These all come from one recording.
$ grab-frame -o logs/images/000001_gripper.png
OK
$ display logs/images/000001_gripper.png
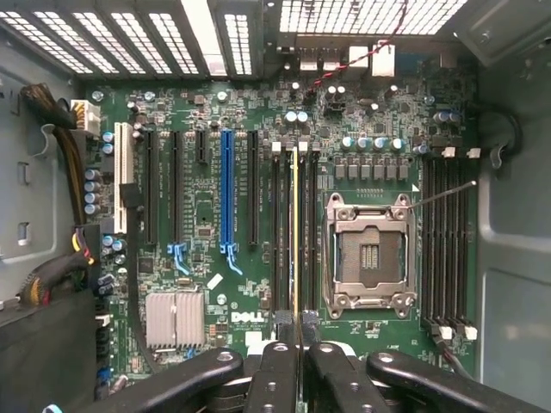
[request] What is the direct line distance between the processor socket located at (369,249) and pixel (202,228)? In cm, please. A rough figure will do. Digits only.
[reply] 14
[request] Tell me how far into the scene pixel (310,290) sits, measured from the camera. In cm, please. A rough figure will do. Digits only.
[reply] 28
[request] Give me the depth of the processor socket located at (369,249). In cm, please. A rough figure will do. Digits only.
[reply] 28
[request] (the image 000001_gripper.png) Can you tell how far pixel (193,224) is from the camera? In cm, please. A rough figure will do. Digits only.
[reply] 28
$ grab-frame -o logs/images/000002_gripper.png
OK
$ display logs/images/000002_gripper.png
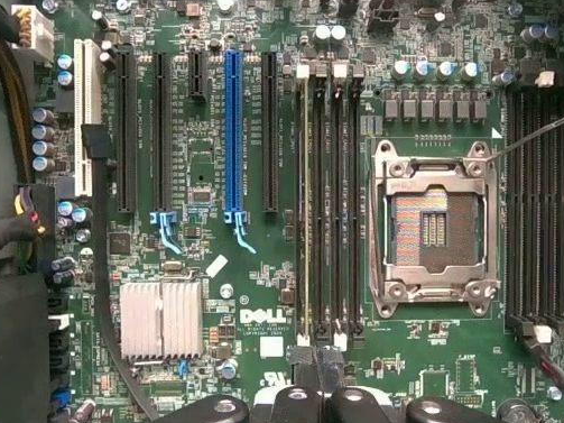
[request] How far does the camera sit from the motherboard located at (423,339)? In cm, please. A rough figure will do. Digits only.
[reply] 26
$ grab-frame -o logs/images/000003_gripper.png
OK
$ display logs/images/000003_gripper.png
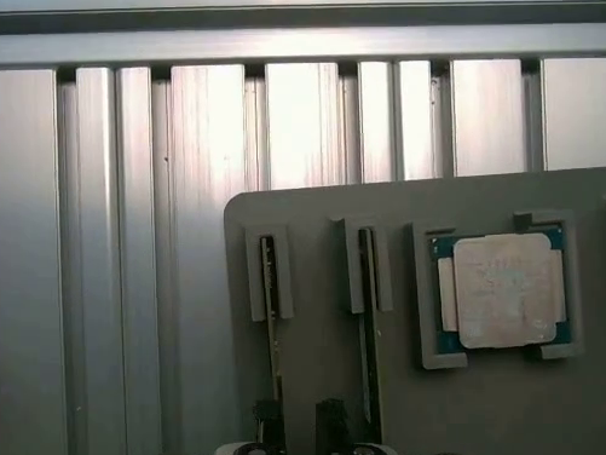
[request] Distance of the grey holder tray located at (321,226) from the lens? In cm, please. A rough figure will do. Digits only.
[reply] 20
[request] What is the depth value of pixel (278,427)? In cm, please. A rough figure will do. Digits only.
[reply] 12
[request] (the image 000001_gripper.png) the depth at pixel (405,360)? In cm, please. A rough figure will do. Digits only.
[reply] 10
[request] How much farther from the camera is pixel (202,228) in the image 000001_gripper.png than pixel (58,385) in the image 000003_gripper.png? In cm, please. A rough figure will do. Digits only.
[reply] 9
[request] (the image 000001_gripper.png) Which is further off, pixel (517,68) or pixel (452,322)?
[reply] pixel (452,322)
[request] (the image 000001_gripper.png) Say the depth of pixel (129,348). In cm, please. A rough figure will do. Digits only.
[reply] 28
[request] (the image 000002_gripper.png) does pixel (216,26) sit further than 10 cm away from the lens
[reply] Yes
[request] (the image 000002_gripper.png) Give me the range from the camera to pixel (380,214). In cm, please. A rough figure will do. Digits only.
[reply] 26
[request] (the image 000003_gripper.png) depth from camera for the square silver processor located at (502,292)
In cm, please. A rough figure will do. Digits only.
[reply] 19
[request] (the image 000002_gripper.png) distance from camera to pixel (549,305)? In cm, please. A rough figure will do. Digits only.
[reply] 26
